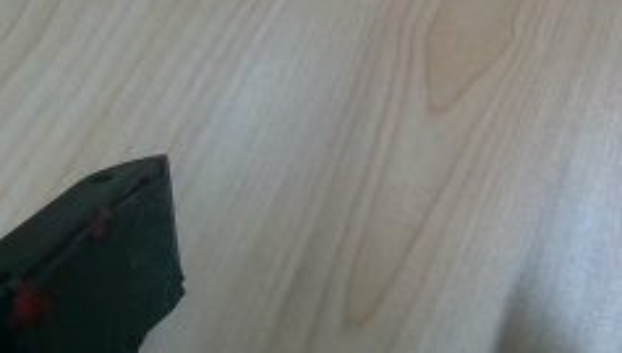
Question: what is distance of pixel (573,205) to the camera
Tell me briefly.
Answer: I'd estimate 13 cm.

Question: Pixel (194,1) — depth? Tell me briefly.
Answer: Around 17 cm.

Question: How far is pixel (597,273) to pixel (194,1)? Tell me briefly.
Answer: Straight line: 13 cm.

